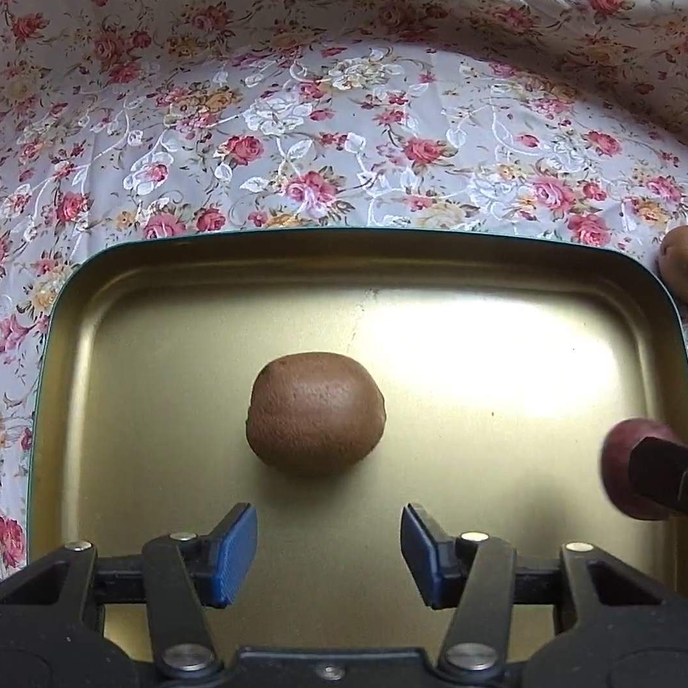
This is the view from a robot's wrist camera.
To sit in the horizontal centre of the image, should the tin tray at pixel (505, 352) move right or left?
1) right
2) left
2) left
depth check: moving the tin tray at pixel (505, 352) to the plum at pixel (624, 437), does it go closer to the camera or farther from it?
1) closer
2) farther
1) closer
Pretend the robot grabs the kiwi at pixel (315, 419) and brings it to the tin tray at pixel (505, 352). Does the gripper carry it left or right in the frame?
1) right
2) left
1) right
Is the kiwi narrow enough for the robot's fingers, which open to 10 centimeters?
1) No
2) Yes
2) Yes
